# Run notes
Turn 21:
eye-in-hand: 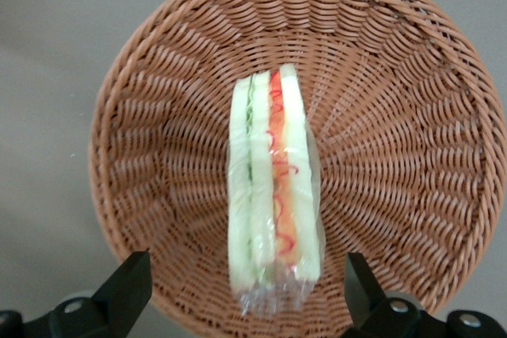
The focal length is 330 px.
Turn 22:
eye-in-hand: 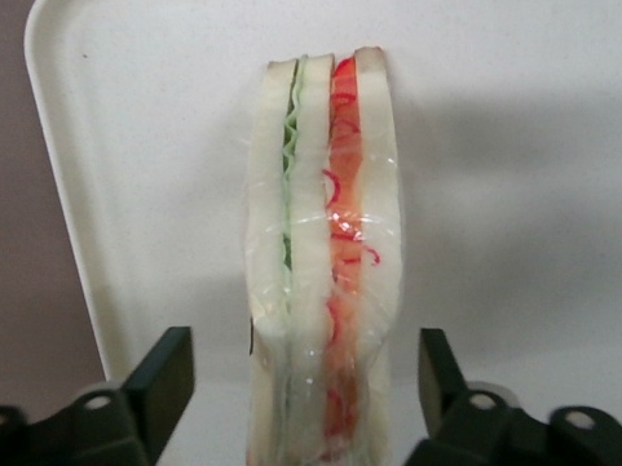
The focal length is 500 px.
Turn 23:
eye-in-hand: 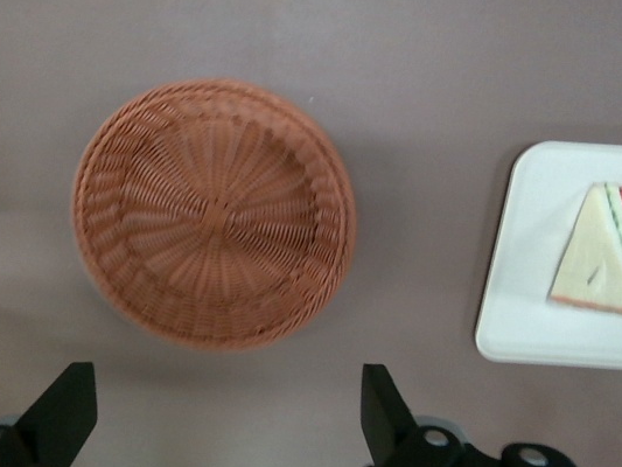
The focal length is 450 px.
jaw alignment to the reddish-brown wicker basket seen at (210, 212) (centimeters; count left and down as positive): +4.7, -0.9
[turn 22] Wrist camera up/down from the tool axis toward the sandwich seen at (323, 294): up
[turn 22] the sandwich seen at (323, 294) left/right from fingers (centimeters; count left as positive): -0.6
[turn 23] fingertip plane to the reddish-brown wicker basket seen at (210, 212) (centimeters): 35.0
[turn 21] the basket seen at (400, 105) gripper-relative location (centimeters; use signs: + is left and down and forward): -11.2, -7.1, +10.8
